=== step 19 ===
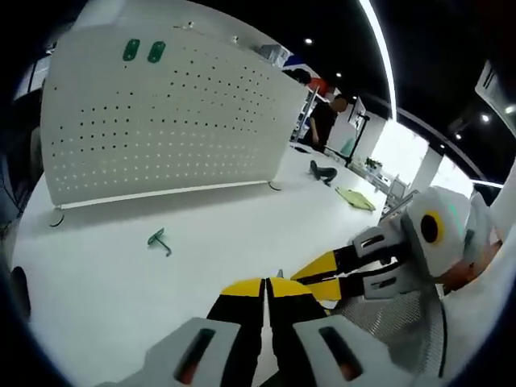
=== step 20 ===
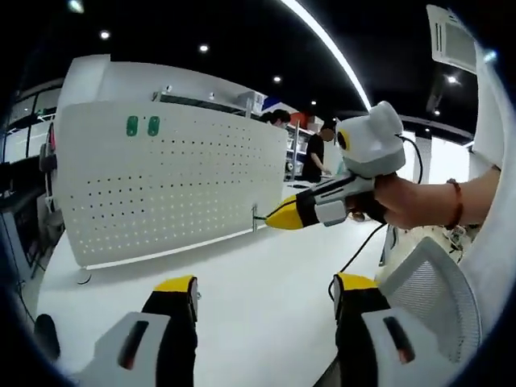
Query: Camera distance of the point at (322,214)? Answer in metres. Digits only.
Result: 0.17
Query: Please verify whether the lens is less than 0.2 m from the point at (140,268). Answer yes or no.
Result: No
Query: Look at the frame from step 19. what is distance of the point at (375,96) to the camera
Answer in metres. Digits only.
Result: 3.37
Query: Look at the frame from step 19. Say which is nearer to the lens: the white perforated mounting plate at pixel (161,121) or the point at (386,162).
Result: white perforated mounting plate at pixel (161,121)
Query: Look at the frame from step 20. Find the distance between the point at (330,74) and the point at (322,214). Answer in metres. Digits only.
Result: 3.78
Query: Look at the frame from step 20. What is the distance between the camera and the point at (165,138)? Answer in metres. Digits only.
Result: 0.32
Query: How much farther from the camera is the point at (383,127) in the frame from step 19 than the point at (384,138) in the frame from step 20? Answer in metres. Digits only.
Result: 4.02
